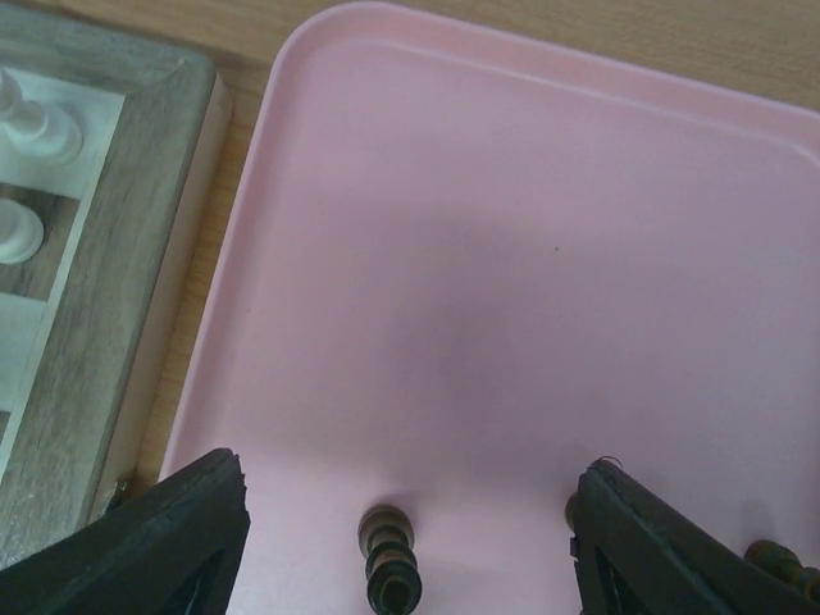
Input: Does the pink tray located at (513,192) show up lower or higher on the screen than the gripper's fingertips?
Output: higher
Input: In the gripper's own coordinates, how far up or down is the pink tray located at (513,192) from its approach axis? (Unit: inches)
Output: 1.2 inches up
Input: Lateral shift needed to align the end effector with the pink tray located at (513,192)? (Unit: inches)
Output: 1.3 inches right
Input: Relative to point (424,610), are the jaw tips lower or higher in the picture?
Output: higher
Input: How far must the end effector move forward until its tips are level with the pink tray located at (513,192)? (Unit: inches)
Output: about 4.2 inches
